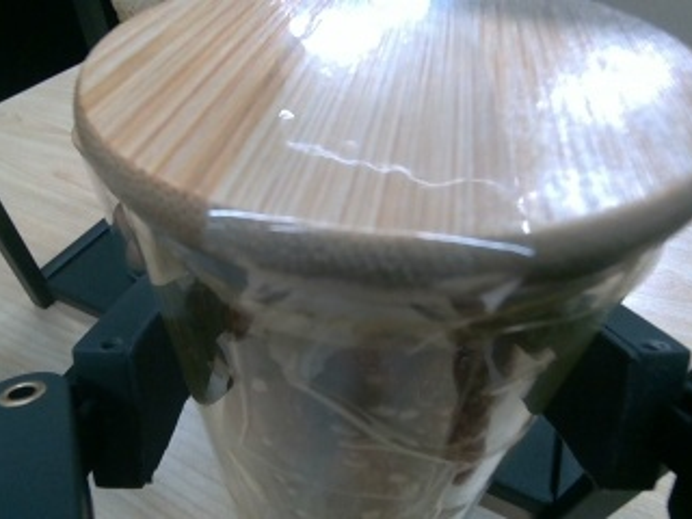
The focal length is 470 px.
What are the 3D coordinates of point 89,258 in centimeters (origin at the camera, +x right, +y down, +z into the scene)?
(-15.6, -0.1, 27.7)

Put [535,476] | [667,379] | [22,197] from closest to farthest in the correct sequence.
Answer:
1. [667,379]
2. [535,476]
3. [22,197]

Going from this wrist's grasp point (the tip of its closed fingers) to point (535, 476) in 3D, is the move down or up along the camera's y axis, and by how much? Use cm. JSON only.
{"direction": "down", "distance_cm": 8.3}

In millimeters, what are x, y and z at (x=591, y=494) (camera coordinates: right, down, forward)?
(88, 85, 175)

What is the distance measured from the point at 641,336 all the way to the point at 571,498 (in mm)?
144

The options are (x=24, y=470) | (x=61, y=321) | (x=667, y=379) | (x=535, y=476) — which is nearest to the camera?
(x=24, y=470)

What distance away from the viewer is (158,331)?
0.241 ft

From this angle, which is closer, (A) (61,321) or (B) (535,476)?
(B) (535,476)

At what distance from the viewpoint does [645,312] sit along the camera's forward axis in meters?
0.285

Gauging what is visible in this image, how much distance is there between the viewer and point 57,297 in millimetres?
262

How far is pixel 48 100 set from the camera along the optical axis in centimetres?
46.2

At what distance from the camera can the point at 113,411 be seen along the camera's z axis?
6.7 cm

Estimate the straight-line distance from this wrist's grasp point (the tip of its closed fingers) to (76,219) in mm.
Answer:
292

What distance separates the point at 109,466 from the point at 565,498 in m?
0.181

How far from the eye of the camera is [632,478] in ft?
0.246

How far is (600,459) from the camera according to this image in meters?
0.076

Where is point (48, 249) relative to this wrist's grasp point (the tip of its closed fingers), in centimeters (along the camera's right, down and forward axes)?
(-20.1, -1.3, 18.9)

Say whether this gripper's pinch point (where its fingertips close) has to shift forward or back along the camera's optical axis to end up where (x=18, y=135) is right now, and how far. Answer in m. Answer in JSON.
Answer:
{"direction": "forward", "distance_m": 0.295}

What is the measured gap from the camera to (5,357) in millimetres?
241

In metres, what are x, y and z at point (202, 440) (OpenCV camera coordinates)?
(-0.067, 0.084, 0.214)

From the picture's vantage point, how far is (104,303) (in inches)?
9.94

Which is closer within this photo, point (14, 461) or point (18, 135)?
point (14, 461)

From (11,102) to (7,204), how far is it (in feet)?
0.618

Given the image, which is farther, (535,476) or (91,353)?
(535,476)

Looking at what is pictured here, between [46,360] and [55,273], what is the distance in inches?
2.09

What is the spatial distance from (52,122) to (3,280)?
0.704 feet

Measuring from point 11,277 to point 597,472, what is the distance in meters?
0.326
